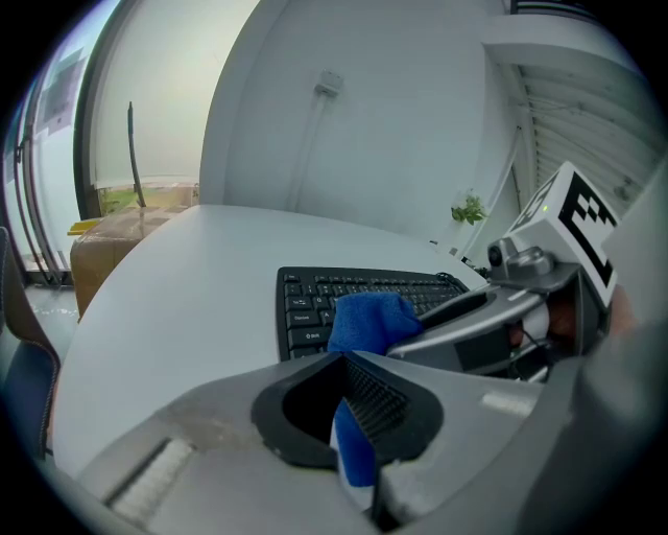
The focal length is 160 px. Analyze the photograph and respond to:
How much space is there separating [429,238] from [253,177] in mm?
1199

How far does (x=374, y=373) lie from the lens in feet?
0.236

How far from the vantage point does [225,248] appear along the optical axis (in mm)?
218

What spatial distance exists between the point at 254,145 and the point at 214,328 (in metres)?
0.593

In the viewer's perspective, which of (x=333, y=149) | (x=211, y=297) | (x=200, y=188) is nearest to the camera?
(x=211, y=297)

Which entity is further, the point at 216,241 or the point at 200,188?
the point at 200,188

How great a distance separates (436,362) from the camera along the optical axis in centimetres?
7.1

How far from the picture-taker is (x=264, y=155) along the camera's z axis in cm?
44.8

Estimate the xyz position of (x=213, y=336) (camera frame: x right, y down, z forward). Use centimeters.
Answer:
(-10.7, 5.6, 10.7)

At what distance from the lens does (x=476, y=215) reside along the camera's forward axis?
0.509m

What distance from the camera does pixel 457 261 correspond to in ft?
2.221

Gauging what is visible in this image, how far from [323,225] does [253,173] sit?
1.083ft

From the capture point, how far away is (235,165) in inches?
16.68

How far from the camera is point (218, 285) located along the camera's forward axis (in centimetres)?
15.4

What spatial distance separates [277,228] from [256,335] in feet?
0.920

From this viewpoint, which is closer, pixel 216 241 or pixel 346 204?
pixel 216 241

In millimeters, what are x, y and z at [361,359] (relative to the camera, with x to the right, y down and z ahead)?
(14, 57, 92)

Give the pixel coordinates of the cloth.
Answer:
(356, 455)
